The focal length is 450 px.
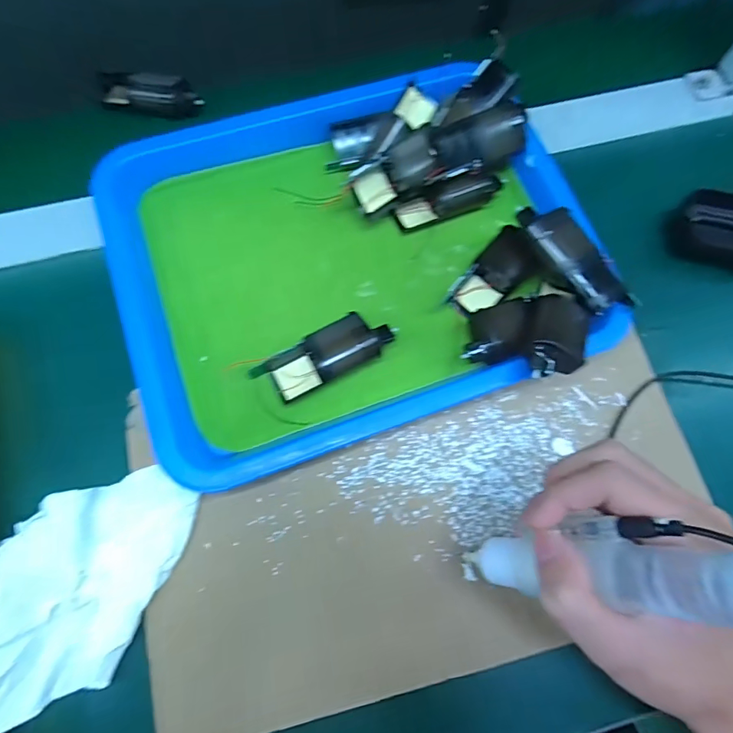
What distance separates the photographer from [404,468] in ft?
1.008

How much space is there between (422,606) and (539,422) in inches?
5.68

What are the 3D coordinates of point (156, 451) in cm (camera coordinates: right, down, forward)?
(-12.6, 5.1, 27.3)

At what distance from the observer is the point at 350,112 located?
357mm

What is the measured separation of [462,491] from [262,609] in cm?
14.7

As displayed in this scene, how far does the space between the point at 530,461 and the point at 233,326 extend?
23.0 centimetres

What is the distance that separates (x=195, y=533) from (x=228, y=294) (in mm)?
166

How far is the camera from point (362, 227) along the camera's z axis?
1.152 ft

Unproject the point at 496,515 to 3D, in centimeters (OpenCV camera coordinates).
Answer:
(8.5, 9.8, 29.8)

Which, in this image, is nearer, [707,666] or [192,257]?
[707,666]

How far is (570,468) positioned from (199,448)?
8.49 inches

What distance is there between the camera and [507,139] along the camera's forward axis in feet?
1.101

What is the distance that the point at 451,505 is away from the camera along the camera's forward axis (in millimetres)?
301

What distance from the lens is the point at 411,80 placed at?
34.5 centimetres

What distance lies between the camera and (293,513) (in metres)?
0.296

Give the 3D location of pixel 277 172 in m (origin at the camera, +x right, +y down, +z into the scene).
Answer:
(-0.072, -0.157, 0.367)

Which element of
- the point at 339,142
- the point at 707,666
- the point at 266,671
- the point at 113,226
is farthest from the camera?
the point at 339,142

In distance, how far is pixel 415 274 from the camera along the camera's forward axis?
1.131 ft

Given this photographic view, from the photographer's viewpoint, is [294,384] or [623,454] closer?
[623,454]

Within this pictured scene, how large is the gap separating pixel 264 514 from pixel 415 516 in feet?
0.325

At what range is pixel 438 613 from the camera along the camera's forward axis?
11.11 inches

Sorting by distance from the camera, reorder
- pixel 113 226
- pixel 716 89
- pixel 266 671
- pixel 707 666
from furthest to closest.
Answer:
1. pixel 716 89
2. pixel 113 226
3. pixel 266 671
4. pixel 707 666

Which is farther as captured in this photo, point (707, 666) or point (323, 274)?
point (323, 274)
